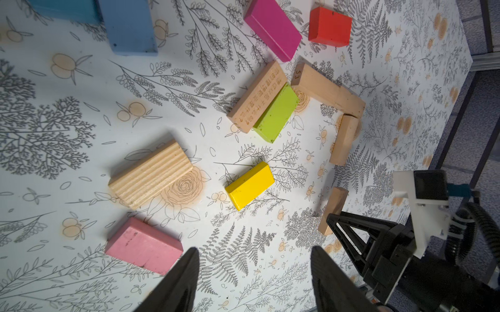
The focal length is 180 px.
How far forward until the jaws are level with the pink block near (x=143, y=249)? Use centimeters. Approximately 4.4cm
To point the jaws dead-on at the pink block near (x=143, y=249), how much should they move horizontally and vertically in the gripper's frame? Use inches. 3.9in left, 2.2in down
